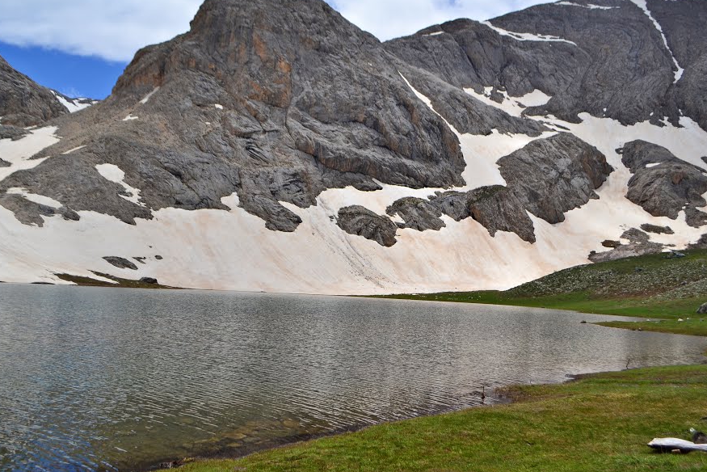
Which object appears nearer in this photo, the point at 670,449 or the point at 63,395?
the point at 670,449

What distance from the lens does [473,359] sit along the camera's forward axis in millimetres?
40059

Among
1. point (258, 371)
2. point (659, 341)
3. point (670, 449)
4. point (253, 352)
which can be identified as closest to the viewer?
point (670, 449)

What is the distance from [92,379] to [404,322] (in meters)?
40.2

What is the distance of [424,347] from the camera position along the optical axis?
43.6m

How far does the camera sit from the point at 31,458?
16.9 meters

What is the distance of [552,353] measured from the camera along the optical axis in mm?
45062

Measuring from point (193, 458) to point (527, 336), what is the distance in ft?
144

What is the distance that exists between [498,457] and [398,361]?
67.3 ft

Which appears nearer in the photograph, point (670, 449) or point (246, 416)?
point (670, 449)

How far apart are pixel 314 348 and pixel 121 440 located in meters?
21.2

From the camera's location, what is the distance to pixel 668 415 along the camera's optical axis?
20.7 meters

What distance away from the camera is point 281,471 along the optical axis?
15.2m

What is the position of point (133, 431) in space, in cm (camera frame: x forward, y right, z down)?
(2003, -816, 727)

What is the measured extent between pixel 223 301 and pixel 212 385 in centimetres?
5135

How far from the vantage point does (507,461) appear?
624 inches

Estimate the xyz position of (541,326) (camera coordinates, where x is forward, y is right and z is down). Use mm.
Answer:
(65774, 22819, 10990)

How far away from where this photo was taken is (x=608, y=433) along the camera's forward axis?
18.6 metres

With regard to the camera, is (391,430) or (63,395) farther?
(63,395)

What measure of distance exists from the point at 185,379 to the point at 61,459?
36.4ft

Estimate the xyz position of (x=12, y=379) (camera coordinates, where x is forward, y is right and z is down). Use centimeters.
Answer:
(2579, -1631, 689)

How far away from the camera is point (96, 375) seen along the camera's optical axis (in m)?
27.4

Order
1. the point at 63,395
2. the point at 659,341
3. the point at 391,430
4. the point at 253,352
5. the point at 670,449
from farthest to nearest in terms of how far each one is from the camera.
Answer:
the point at 659,341 > the point at 253,352 > the point at 63,395 > the point at 391,430 > the point at 670,449
